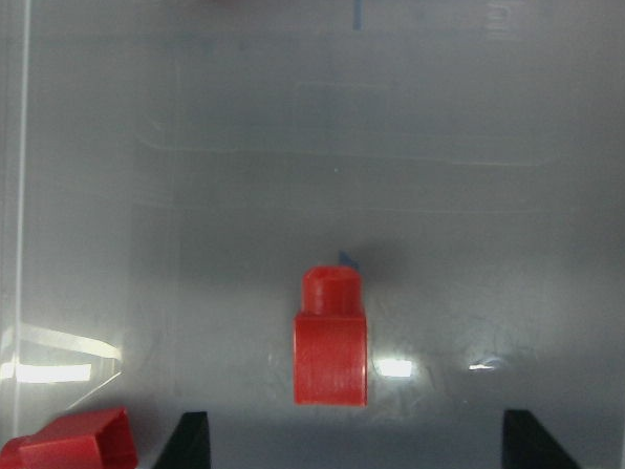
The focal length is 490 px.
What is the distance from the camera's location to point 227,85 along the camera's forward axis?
23.8 centimetres

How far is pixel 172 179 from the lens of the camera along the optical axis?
24.3cm

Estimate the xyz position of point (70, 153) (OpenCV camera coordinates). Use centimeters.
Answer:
(-12.2, -4.1, 24.7)

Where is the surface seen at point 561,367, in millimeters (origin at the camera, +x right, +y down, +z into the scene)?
(120, 64, 230)

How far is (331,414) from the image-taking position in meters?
0.241

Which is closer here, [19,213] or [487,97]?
[487,97]

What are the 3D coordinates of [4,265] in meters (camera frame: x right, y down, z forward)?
(-0.159, 0.016, 0.253)

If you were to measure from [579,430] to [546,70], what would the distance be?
0.173m

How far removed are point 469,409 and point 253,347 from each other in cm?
11.1

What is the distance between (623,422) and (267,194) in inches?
8.04

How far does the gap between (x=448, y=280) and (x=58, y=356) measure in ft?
0.662

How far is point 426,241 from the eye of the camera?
0.765 feet

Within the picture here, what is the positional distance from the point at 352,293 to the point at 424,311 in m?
0.047

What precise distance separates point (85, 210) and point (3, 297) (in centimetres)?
6.4

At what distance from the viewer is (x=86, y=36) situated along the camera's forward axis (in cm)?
24.4

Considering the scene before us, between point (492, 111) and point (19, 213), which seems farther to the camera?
point (19, 213)

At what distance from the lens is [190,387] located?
246mm

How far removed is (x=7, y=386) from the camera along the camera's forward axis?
25.5 centimetres

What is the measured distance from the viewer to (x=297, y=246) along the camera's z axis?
239mm

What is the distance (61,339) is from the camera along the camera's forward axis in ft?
0.824
